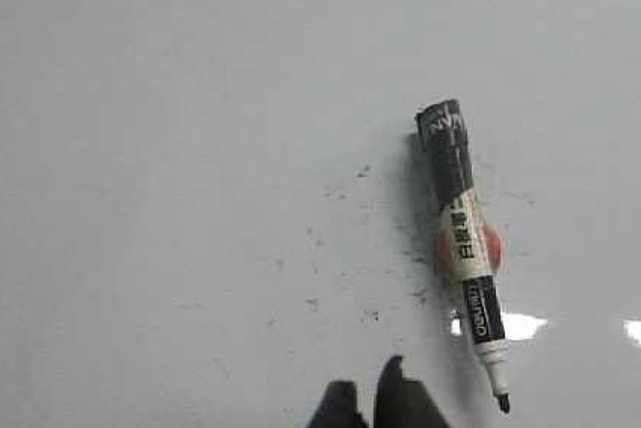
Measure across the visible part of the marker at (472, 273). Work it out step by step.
True size ≈ 12.9 cm
Edge pixels: (445, 102), (491, 389)
Size in the image = sqrt((491 - 445)^2 + (389 - 102)^2) = 291 px
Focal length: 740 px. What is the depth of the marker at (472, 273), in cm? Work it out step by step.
Distance = focal length * true size / size in the image = 740 * 12.9 / 291 = 32.8 cm
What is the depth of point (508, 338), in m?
0.343
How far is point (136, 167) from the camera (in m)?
0.364
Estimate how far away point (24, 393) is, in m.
0.350
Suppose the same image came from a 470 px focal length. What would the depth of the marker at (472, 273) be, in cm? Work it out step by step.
Distance = focal length * true size / size in the image = 470 * 12.9 / 291 = 20.8 cm
